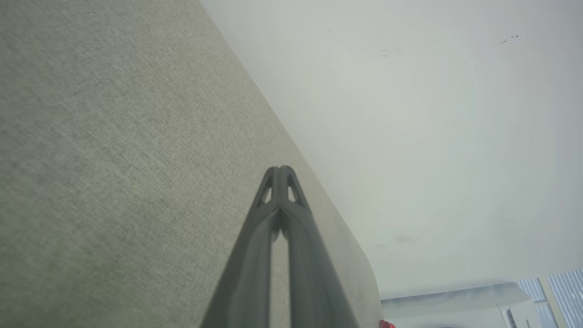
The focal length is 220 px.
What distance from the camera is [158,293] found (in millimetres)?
143

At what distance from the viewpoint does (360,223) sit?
885mm

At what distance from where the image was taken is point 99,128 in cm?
14.1

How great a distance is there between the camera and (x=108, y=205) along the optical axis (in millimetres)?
133

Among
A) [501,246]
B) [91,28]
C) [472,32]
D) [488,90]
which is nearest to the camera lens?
[91,28]

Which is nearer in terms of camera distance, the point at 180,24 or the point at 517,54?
the point at 180,24

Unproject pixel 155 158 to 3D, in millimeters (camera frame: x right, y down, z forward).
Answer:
(-103, 0, 167)

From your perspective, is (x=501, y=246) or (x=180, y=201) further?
(x=501, y=246)

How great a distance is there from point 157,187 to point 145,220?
0.024m

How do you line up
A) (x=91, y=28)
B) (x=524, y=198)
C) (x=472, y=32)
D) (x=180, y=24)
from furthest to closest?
1. (x=524, y=198)
2. (x=472, y=32)
3. (x=180, y=24)
4. (x=91, y=28)

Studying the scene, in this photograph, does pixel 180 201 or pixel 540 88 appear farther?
pixel 540 88

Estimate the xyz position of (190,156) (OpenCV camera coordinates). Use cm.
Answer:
(-8.9, -0.2, 19.5)

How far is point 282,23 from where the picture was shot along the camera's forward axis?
0.517 meters

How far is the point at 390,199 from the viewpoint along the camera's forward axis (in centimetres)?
78.9

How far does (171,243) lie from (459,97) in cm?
68.5

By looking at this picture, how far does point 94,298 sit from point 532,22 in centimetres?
79.4

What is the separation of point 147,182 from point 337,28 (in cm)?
51.5

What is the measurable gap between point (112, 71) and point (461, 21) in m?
0.629

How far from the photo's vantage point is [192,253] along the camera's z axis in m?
0.169

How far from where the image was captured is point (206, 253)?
17.9 centimetres

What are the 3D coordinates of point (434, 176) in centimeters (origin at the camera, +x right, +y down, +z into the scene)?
(45.5, 5.8, 70.6)

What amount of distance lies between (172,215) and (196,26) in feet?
0.774

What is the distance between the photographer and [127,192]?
0.473ft
